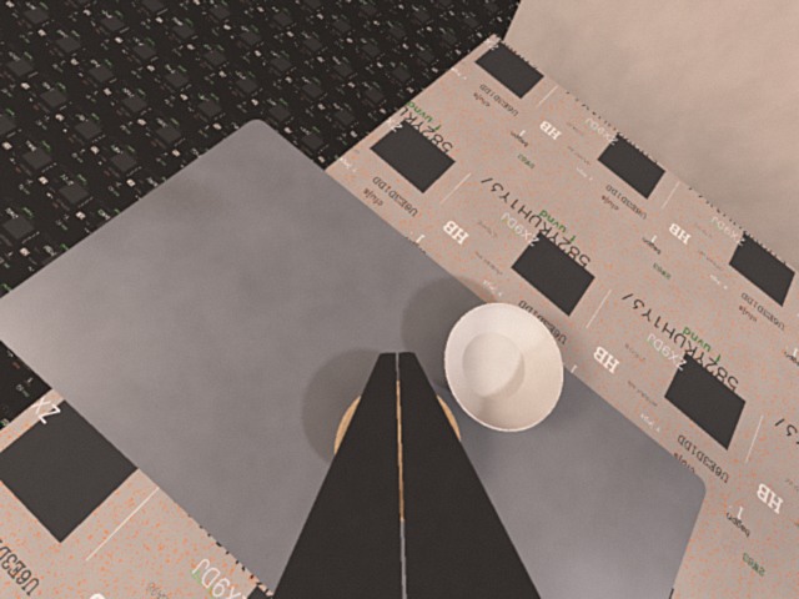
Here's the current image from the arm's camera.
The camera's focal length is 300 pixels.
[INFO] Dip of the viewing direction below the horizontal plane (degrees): 72°
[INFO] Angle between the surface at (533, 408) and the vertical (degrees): 44°
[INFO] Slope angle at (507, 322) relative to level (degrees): 39°
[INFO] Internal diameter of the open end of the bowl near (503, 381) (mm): 96 millimeters
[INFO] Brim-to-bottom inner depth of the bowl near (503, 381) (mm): 20 millimeters
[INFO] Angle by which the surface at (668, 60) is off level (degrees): 90°
